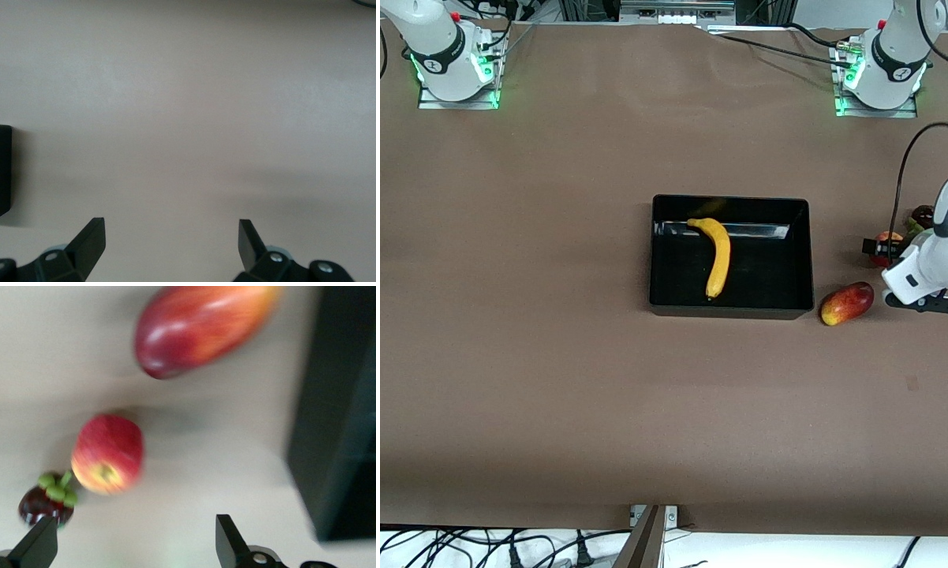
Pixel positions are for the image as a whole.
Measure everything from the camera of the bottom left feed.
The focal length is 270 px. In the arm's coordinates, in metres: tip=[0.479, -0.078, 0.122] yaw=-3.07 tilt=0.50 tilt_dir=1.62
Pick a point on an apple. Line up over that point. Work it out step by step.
Apple: pixel (108, 453)
Where the gripper would land: (146, 403)
Offset right in the picture: about -0.030 m
Offset up in the picture: about -0.012 m
Picture right, in the arm's axes = (cos(yaw), sin(yaw)) = (cos(-3.07), sin(-3.07)) = (-0.997, -0.072)
Picture up, in the arm's axes = (-sin(yaw), cos(yaw)) = (0.072, -0.997)
Move = offset right * picture right + offset up * picture up = -0.030 * (-0.997, -0.072) + (-0.012) * (0.072, -0.997) = (0.029, 0.014) m
Target = tip + move = (0.479, -0.078) + (0.029, 0.014) = (0.508, -0.064) m
Distance to move = sqrt(0.029^2 + 0.014^2) = 0.032 m
Lined up already (within 0.02 m)? 0.032 >= 0.02, so no
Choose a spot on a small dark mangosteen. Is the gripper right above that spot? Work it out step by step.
Small dark mangosteen: pixel (49, 502)
Where the gripper would land: (146, 403)
Offset right in the picture: about -0.112 m
Offset up in the picture: about -0.104 m
Picture right, in the arm's axes = (cos(yaw), sin(yaw)) = (cos(-3.07), sin(-3.07)) = (-0.997, -0.072)
Picture up, in the arm's axes = (-sin(yaw), cos(yaw)) = (0.072, -0.997)
Move = offset right * picture right + offset up * picture up = -0.112 * (-0.997, -0.072) + (-0.104) * (0.072, -0.997) = (0.104, 0.112) m
Target = tip + move = (0.479, -0.078) + (0.104, 0.112) = (0.583, 0.034) m
Distance to move = sqrt(0.104^2 + 0.112^2) = 0.153 m
Lined up (within 0.02 m)? 0.153 >= 0.02, so no
